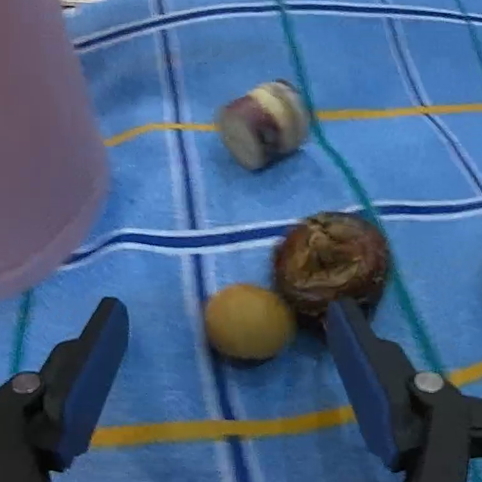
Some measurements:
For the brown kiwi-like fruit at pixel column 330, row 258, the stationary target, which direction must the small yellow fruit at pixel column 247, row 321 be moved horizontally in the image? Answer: right
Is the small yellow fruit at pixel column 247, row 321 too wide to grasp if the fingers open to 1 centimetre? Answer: yes
